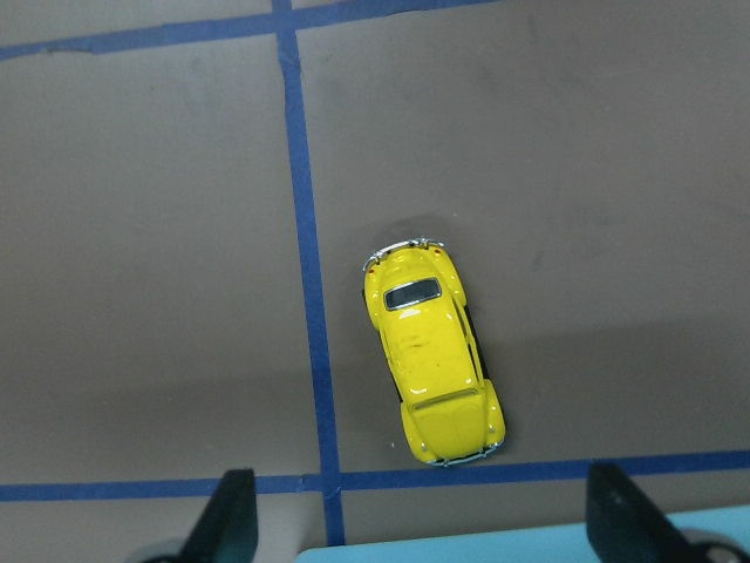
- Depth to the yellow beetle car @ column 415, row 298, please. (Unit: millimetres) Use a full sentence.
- From the lens, the yellow beetle car @ column 415, row 298 is about 248 millimetres away.
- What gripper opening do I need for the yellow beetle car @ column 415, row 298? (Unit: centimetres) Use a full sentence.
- From the image, the width of the yellow beetle car @ column 415, row 298 is estimated at 4.3 centimetres.
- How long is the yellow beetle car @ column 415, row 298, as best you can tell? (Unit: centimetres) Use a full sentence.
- From one end to the other, the yellow beetle car @ column 415, row 298 is roughly 11.3 centimetres.
